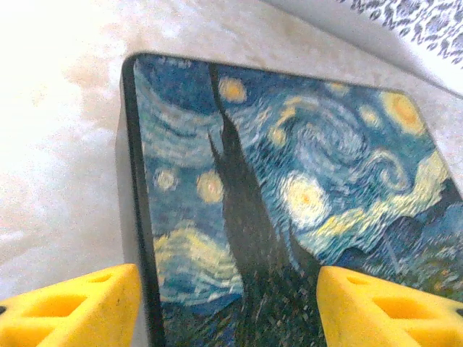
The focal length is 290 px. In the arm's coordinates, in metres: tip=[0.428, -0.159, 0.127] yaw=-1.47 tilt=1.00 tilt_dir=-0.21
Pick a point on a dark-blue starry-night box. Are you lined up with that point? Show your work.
Dark-blue starry-night box: at (261, 177)
Spot straight below the gripper: (200, 286)
Error right in the picture ~ 0.030 m
Error up in the picture ~ 0.055 m
Picture right, in the arm's axes = (cos(yaw), sin(yaw)) = (cos(-1.47), sin(-1.47)) = (0.101, -0.995)
Picture up, in the arm's axes = (-sin(yaw), cos(yaw)) = (0.995, 0.101)
Move = error right * picture right + error up * picture up = 0.030 * (0.101, -0.995) + 0.055 * (0.995, 0.101) = (0.058, -0.024) m
Goal = tip + move = (0.428, -0.159) + (0.058, -0.024) = (0.486, -0.183) m
Length of the move = sqrt(0.058**2 + (-0.024)**2) = 0.063 m
Lined up (within 0.02 m)? 0.063 >= 0.02, so no
